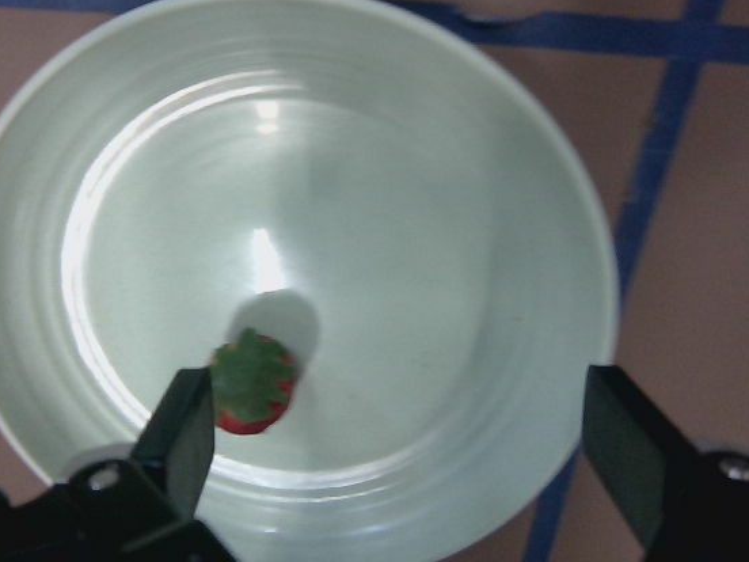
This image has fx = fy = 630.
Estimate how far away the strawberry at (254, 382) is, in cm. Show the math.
Real size ≈ 3.4 cm
Endpoints: (249, 328), (259, 432)
Size in the image = √((259 − 249)² + (432 − 328)²) = 104 px
Depth = focal length × real size / size in the image = 630 × 3.4 / 104 = 20.6 cm
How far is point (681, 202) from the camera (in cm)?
18.5
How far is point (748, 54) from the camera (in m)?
0.170
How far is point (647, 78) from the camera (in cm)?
17.3
